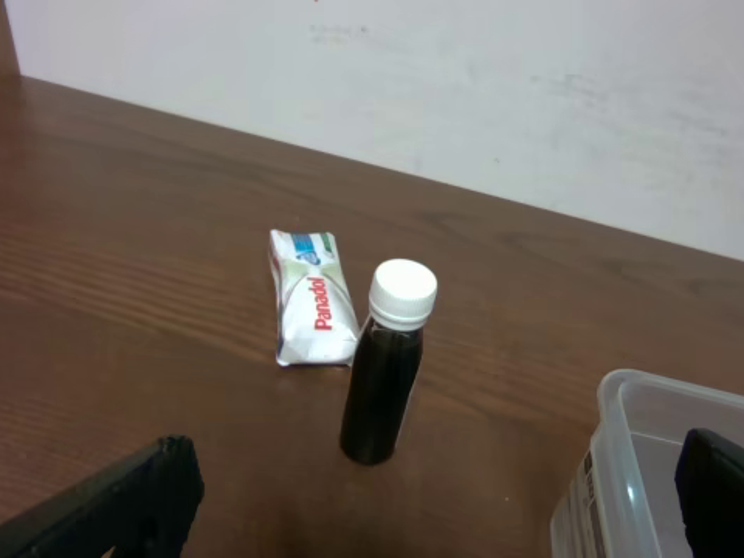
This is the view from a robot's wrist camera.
Q1. What planar move lines the claw up with the container at <617, 516>, no forward motion in inches? Answer in a sentence.
A1. Shift 2.4 inches right and 2.6 inches down.

Q2. How far would my fingertips travel in a straight line to get to the white cap at <403, 284> in inches? Tell me briefly.
A2. About 5.2 inches.

Q3. Given the gripper's current pointing direction, how far ahead of the fingertips is the container at <617, 516> in inches? Answer in a sentence.
A3. I'd say 1.6 inches.

